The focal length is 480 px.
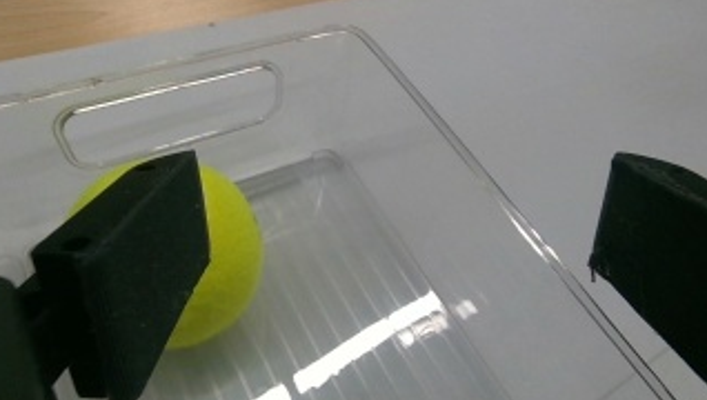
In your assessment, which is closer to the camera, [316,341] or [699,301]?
[699,301]

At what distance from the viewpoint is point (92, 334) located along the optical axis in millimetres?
68

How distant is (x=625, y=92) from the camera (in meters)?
0.34

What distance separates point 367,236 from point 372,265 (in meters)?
0.02

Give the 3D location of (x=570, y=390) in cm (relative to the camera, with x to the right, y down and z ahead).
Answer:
(9.2, 8.1, 19.7)

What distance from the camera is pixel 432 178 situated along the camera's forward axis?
10.19 inches

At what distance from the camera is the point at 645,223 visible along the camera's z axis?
0.274 feet

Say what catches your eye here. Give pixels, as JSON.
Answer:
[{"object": "clear plastic tray", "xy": [167, 121]}]

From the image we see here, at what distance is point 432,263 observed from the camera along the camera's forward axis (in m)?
0.23

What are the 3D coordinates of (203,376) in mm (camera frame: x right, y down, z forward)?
(-56, 66, 180)

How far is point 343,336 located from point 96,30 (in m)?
0.28

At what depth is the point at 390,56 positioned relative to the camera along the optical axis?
322 mm

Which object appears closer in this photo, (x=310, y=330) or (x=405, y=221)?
(x=310, y=330)

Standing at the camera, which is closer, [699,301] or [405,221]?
[699,301]

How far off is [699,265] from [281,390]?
14.9 centimetres

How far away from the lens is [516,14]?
1.235ft

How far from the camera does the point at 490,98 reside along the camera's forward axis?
1.014 feet

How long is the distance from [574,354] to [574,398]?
0.02 m
